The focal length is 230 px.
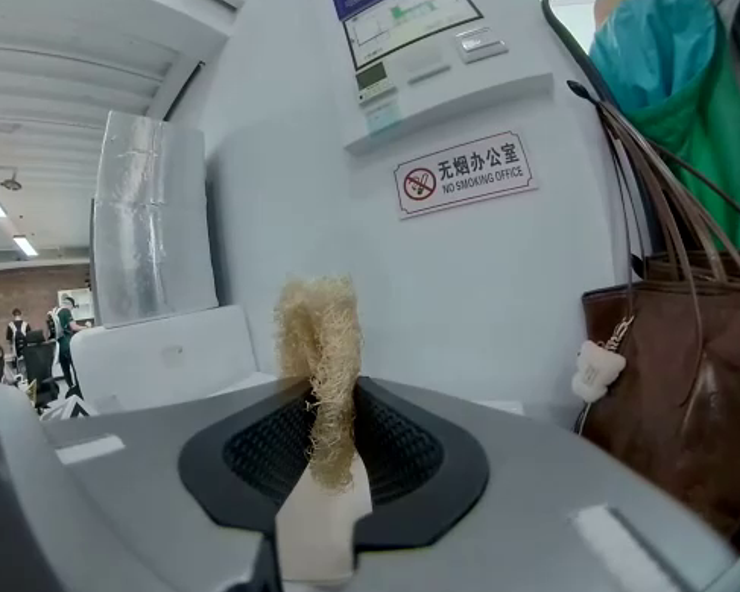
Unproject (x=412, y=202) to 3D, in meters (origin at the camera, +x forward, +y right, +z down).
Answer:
(0.425, 0.086, -0.181)

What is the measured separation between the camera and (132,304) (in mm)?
435

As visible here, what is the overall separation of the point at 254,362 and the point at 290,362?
72.2 cm

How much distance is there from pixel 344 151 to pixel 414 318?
40.5cm

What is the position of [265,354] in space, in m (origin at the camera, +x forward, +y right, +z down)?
(0.687, -0.332, 0.195)

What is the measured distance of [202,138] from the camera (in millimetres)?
602

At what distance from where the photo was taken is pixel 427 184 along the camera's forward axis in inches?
15.98

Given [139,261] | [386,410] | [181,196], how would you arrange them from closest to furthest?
[386,410] < [139,261] < [181,196]

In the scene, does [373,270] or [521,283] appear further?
[373,270]

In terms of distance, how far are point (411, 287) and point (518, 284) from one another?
0.196 metres

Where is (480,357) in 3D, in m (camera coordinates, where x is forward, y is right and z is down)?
(0.413, 0.207, 0.117)

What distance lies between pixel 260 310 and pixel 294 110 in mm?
615

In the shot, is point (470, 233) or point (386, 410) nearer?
point (386, 410)

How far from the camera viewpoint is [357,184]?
46.8 cm

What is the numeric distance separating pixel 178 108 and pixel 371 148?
1.575 m

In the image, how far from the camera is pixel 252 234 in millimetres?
640

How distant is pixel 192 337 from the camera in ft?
1.753

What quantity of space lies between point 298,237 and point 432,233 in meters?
0.337

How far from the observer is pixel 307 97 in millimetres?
475

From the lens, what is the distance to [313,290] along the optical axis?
0.096 metres

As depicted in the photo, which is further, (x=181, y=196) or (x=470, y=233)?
(x=181, y=196)

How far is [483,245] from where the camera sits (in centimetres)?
38.2

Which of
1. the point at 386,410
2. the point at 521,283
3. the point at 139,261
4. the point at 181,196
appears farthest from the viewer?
the point at 181,196
